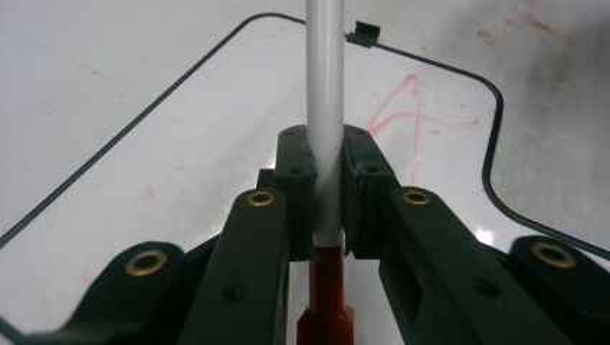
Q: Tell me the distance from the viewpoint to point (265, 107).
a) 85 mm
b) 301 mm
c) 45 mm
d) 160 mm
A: d)
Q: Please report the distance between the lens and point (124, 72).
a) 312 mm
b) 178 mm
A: b)
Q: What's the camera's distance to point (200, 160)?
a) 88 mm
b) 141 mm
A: b)
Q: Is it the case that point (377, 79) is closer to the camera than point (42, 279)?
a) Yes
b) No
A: b)
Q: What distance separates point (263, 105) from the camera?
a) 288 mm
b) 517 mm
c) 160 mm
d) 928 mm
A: c)
